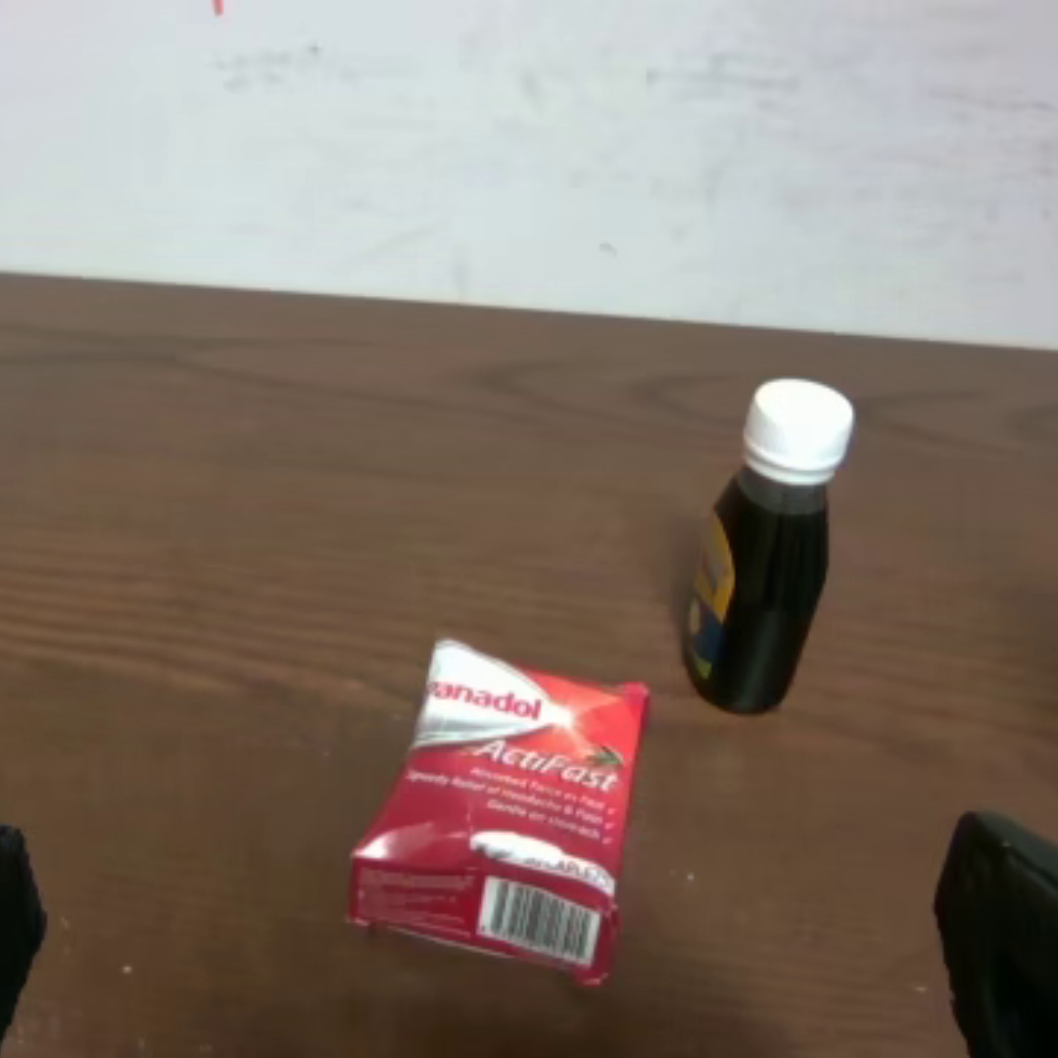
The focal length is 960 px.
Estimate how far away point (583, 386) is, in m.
0.518
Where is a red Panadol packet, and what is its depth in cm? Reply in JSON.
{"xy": [489, 856], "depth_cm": 24.1}
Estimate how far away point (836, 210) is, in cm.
53.3
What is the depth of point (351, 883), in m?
0.254
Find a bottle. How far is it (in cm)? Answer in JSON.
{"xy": [756, 592], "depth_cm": 29.6}
